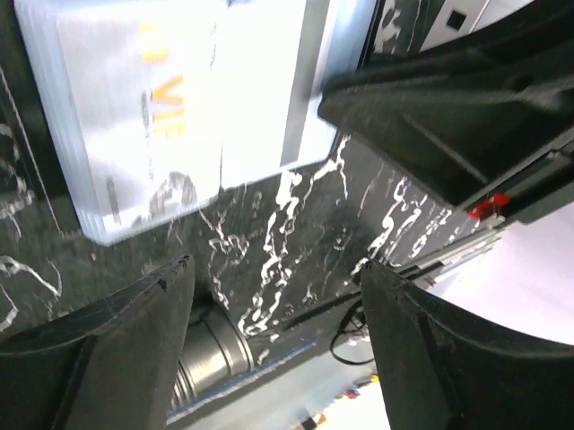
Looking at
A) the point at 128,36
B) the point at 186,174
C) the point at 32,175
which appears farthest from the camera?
the point at 186,174

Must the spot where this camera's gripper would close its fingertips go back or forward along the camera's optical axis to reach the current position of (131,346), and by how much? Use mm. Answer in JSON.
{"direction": "back", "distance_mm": 61}

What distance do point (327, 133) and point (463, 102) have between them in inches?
2.93

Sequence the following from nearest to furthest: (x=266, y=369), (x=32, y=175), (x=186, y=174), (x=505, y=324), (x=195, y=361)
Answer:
1. (x=32, y=175)
2. (x=186, y=174)
3. (x=195, y=361)
4. (x=266, y=369)
5. (x=505, y=324)

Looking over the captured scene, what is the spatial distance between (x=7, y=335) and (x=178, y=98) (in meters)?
0.150

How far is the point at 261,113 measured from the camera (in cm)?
17.3

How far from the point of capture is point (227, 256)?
25.5 cm

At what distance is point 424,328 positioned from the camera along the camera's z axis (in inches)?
3.35

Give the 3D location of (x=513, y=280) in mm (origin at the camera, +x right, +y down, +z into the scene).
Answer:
(421, 123, 719)

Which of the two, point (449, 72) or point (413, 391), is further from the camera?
point (449, 72)

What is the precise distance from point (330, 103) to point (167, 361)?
0.414 ft

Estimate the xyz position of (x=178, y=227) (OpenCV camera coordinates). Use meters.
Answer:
(-0.059, 0.007, 0.208)

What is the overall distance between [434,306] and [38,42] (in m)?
0.126

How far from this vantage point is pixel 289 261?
0.310 metres

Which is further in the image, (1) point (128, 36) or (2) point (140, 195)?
(2) point (140, 195)

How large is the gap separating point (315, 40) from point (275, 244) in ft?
0.492

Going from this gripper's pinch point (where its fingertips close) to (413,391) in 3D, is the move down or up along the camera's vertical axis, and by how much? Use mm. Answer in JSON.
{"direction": "down", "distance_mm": 23}

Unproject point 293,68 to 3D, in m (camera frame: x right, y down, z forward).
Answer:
(0.003, -0.063, 0.168)

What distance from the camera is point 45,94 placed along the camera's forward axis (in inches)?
4.62

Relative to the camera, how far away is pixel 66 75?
0.112m

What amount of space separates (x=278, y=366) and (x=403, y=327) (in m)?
0.413

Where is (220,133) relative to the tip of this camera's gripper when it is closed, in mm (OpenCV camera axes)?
(-24, -53, 15)

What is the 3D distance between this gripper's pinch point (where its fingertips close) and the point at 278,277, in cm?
17.1

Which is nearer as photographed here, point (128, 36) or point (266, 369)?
point (128, 36)

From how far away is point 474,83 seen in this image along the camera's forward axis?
0.147 m

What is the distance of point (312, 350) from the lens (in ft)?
1.693

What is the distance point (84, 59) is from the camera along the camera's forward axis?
112mm
